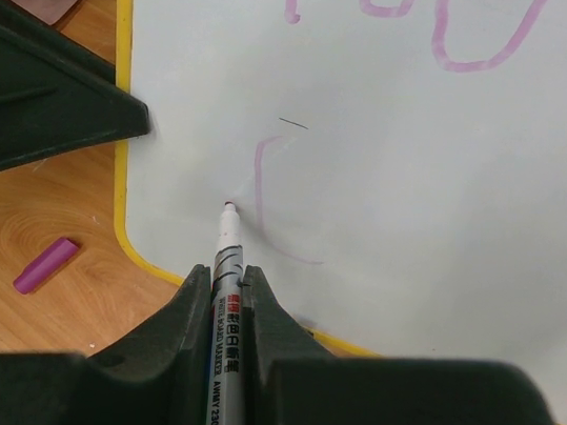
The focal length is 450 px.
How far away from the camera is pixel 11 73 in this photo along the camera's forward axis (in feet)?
0.48

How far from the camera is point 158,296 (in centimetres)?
25.8

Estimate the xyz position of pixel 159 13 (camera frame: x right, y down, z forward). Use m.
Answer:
(-0.042, -0.067, 0.149)

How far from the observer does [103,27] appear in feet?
1.00

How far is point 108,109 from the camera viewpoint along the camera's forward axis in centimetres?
16.4

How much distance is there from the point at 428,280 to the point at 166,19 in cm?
14.0

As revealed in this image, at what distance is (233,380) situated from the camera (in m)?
0.09

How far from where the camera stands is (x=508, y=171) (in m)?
0.15

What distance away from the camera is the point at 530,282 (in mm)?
176

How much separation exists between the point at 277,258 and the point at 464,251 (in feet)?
0.25

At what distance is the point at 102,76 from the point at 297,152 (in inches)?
3.15

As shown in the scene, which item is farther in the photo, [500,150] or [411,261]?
[411,261]

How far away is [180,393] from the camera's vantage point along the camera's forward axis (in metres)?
0.07

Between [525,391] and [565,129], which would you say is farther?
[565,129]

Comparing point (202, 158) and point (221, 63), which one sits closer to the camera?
point (221, 63)

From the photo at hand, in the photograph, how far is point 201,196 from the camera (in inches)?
7.45

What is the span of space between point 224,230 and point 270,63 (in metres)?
0.06

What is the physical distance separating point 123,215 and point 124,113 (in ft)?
0.19

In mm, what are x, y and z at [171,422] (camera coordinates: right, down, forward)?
(-17, 32, 66)

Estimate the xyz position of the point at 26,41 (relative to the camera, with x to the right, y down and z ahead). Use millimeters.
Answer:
(-85, -57, 143)

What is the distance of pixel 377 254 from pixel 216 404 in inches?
4.45

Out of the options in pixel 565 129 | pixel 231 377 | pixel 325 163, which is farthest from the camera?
pixel 325 163

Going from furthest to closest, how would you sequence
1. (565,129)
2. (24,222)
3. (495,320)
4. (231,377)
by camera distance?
(24,222) → (495,320) → (565,129) → (231,377)
